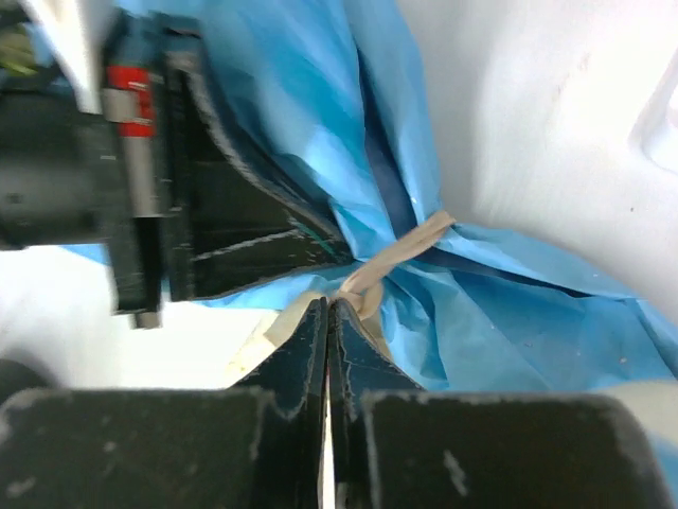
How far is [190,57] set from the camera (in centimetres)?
13.3

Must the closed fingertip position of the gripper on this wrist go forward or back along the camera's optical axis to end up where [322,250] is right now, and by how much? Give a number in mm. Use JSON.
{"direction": "forward", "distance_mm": 59}

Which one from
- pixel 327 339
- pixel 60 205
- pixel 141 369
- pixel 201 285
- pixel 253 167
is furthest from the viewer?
pixel 141 369

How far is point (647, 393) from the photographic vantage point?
0.562ft

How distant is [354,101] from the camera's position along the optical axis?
185mm

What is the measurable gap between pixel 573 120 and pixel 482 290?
8.5cm

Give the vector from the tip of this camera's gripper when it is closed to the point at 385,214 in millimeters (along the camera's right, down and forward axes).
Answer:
(23, -34, 41)

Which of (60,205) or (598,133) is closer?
(60,205)

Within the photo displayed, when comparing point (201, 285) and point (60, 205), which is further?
point (201, 285)

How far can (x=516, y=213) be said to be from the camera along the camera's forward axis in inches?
8.25

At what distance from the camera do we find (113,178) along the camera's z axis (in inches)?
5.34

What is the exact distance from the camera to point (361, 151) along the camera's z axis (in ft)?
0.617

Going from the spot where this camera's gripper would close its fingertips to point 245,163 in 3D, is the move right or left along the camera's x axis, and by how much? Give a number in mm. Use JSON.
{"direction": "left", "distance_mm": 30}

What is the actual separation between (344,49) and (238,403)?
0.567 ft

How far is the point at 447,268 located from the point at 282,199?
73 mm

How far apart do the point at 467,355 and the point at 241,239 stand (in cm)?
10.3

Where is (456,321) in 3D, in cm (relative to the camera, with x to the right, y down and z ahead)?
(4.6, 2.6, 18.0)

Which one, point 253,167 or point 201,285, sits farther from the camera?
point 201,285

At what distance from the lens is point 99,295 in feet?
0.916

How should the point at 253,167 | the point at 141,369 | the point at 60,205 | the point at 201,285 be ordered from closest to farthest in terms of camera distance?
the point at 60,205, the point at 253,167, the point at 201,285, the point at 141,369

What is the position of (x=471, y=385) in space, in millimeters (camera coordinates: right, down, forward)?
(49, 49, 171)

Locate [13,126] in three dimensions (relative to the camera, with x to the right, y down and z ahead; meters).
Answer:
(-0.100, -0.039, 0.138)

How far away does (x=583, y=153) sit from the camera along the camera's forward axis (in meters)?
0.200

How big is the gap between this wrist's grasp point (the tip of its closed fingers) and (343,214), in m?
0.062

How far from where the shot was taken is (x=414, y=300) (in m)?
0.194

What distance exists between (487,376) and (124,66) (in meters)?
0.155

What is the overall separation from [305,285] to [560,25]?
0.529 feet
